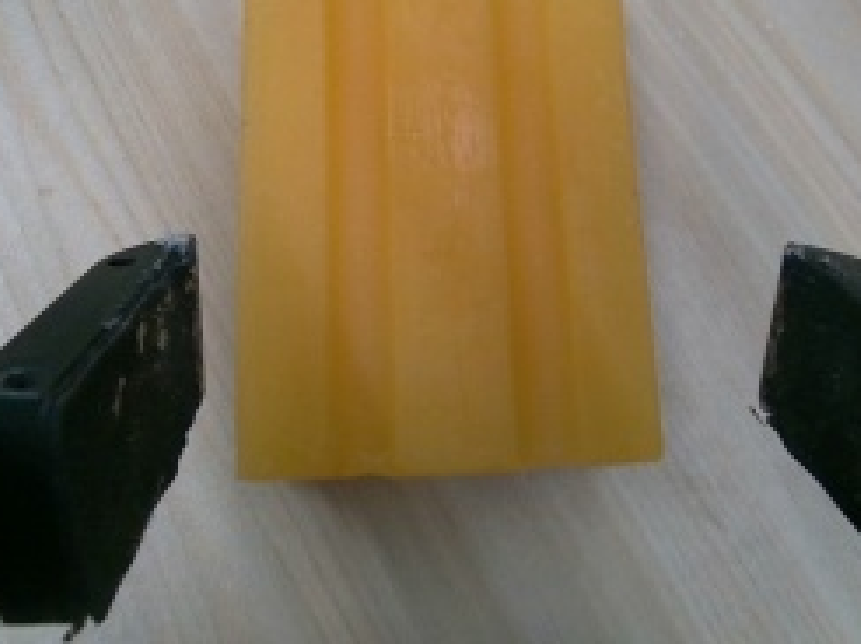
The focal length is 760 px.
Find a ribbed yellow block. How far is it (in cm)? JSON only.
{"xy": [449, 355], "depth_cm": 12.7}
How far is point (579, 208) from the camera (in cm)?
13.4
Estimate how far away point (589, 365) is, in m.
0.13
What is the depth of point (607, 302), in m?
0.13
